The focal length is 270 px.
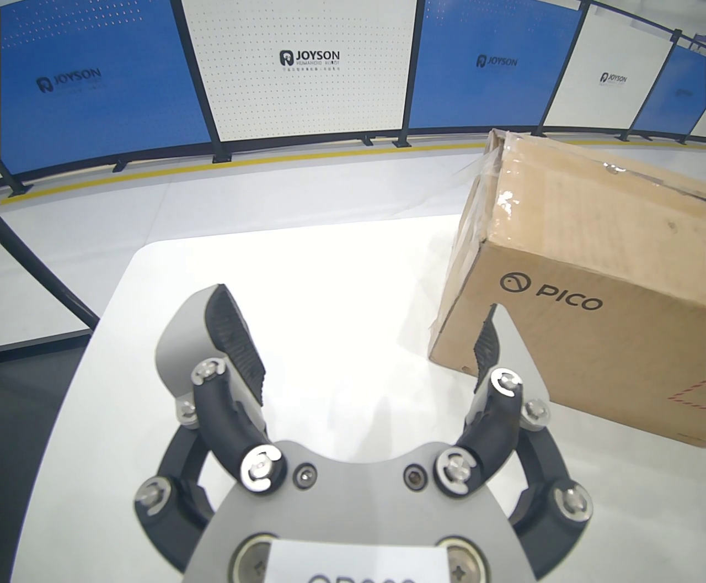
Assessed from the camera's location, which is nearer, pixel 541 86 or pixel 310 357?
pixel 310 357

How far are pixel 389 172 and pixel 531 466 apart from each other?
206.2 cm

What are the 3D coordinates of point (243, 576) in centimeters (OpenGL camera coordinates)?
(-2.3, -5.6, -4.7)

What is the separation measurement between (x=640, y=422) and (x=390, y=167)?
6.704ft

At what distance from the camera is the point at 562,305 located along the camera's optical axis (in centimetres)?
17.0

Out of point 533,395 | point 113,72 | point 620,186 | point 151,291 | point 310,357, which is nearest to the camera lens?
point 533,395

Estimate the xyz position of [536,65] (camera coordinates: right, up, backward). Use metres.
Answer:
(1.490, 1.913, -2.060)

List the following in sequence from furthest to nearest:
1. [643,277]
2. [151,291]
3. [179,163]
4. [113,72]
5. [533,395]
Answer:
[179,163], [113,72], [151,291], [643,277], [533,395]

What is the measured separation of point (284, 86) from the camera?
5.788 feet

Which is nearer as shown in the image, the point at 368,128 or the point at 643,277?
the point at 643,277

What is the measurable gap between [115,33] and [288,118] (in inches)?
41.82

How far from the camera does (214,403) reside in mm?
69

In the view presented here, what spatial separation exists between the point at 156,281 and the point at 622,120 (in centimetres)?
439.9

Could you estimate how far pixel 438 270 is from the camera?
0.38 metres

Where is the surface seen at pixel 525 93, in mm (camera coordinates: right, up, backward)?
(1467, 1768, -2224)

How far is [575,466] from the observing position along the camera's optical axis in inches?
8.58

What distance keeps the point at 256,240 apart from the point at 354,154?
6.503 ft

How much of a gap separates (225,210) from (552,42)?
2876 millimetres

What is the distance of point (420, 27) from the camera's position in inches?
67.07

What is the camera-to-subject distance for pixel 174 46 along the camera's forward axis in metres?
1.43

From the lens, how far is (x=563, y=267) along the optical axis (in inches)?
5.76

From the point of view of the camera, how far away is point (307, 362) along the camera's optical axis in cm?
28.0

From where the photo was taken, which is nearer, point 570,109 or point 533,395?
point 533,395
